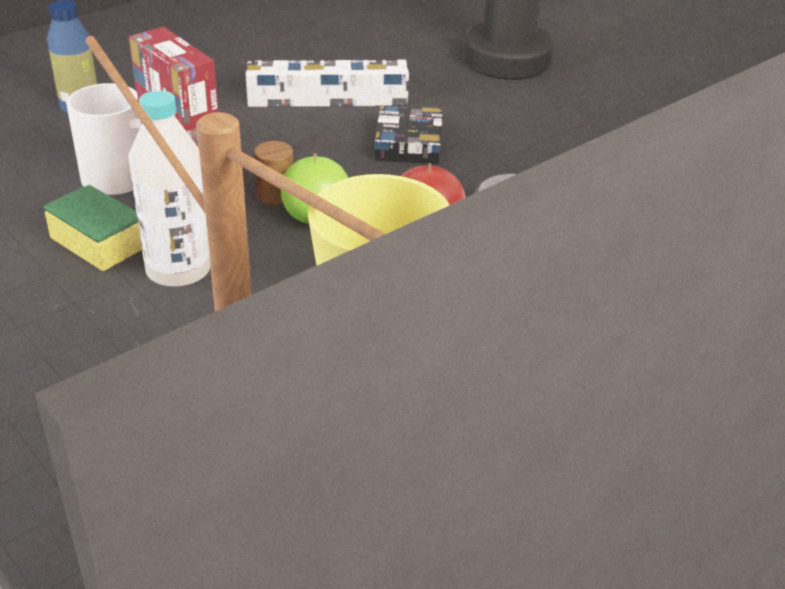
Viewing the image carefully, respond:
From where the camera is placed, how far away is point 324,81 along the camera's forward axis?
49.65 inches

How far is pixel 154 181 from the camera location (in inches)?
36.07

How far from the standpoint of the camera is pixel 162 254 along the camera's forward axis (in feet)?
3.169

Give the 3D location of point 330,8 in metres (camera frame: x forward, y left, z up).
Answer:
(1.522, 0.091, 0.424)

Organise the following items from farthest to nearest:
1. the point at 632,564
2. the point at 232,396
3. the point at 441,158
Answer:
the point at 441,158 > the point at 632,564 > the point at 232,396

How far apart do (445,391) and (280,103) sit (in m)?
0.836

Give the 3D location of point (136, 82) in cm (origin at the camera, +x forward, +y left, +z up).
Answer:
(101.2, 25.3, 20.9)

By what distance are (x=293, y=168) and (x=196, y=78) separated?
0.482 feet

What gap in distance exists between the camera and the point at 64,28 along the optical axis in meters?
1.191

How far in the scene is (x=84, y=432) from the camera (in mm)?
362

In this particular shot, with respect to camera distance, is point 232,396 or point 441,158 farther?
point 441,158

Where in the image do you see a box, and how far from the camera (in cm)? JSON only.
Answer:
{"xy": [408, 135], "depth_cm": 117.7}

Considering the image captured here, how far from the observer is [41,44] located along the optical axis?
1.399m

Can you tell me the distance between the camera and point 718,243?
0.630 m

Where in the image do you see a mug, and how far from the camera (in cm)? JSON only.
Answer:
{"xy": [103, 136], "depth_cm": 106.8}

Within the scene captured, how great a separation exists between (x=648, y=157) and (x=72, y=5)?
34.48 inches

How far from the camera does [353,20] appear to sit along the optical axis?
4.887 ft

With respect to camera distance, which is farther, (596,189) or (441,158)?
(441,158)

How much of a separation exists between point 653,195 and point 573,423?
6.06 inches
